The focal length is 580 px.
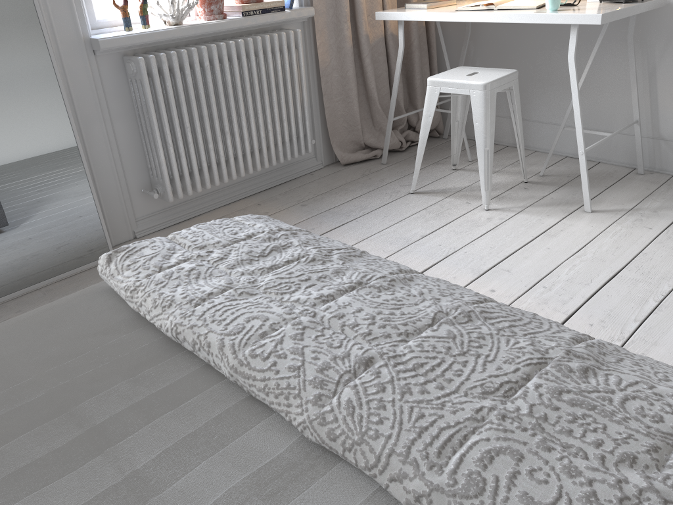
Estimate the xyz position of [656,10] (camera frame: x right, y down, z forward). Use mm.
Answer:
(1404, -1050, 2554)

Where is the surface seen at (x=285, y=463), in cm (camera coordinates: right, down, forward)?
(-5, 22, 61)

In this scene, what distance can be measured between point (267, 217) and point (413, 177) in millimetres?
1642

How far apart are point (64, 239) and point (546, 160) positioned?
7.09 feet

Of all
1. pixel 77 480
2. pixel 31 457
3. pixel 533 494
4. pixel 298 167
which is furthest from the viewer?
pixel 298 167

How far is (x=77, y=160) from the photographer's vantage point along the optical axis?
2.19 meters

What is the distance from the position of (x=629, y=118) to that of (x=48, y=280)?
2.67m

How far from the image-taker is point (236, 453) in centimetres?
63

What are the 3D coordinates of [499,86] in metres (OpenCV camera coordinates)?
(0.68, -0.69, 2.44)

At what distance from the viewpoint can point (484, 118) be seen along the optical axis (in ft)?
7.92

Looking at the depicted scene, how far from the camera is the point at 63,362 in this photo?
82 centimetres

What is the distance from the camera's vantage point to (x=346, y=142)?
321cm

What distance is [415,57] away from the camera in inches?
126

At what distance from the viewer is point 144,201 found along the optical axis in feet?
8.35

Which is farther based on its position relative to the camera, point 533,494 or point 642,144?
point 642,144

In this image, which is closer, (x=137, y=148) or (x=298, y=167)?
(x=137, y=148)

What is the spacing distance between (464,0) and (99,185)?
2.04m

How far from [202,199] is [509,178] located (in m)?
1.48

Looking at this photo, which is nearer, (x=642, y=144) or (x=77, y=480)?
(x=77, y=480)

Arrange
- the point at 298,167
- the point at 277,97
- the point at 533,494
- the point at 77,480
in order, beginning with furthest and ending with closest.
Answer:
the point at 298,167
the point at 277,97
the point at 77,480
the point at 533,494

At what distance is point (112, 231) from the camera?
2448 mm

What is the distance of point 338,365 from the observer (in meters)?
0.67

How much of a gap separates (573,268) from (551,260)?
0.09 meters
